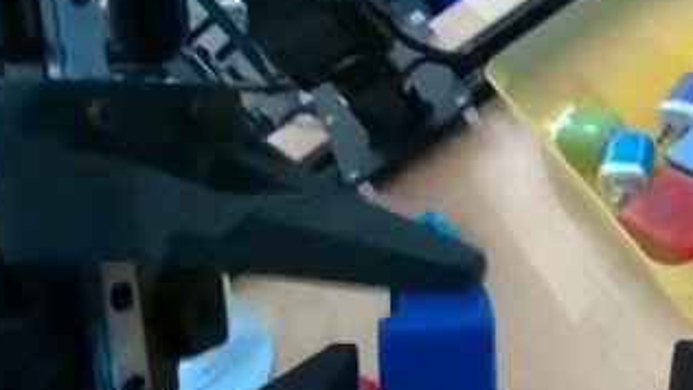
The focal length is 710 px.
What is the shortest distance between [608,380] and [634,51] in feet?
0.908

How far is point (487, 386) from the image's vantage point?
95 mm

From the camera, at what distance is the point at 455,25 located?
71.6 cm

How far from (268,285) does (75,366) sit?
1.477 ft

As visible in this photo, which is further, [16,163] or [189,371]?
[189,371]

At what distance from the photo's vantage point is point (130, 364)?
0.518 feet

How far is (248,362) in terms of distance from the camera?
1.742 ft

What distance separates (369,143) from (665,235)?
299 mm

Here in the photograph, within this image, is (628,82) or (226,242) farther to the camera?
(628,82)

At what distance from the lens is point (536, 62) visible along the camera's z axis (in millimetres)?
521

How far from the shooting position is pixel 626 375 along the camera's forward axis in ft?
1.159

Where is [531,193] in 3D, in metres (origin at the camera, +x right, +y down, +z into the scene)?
(0.130, -0.001, 0.492)

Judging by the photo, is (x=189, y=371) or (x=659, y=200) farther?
(x=189, y=371)

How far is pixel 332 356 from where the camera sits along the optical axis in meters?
0.100

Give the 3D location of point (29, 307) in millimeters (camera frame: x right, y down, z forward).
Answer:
(-62, 23, 151)

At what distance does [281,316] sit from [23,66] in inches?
17.04

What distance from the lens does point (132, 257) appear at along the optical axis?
0.128m

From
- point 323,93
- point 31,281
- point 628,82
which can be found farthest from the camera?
point 323,93

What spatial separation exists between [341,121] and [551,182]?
0.786ft

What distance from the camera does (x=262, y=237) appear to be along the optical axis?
119 mm

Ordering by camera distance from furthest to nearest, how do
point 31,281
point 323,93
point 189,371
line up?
1. point 323,93
2. point 189,371
3. point 31,281

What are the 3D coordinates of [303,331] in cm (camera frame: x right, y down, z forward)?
(-3.1, 10.2, 53.7)

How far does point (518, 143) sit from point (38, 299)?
43.5 centimetres
